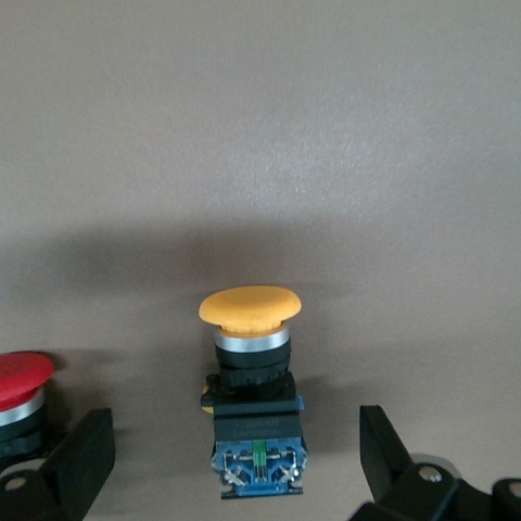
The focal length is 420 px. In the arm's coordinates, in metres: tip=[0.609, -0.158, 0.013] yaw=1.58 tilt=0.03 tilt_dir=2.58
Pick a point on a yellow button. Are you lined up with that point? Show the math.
Yellow button: at (250, 370)
Going straight down, the gripper lands at: (236, 415)
Gap right in the picture ≈ 0.005 m
Gap up in the picture ≈ 0.018 m
Picture right, in the arm's axes = (cos(yaw), sin(yaw)) = (cos(1.58), sin(1.58)) = (-0.009, 1.000)
Picture up, in the arm's axes = (-sin(yaw), cos(yaw)) = (-1.000, -0.009)
Move = gap right × picture right + gap up × picture up = 0.005 × (-0.009, 1.000) + 0.018 × (-1.000, -0.009) = (-0.018, 0.005) m
Goal = tip + move = (0.609, -0.158) + (-0.018, 0.005) = (0.591, -0.153) m
Distance to move = √((-0.018)² + 0.005²) = 0.019 m
Lined up (within 0.02 m)? 0.019 < 0.02, so yes
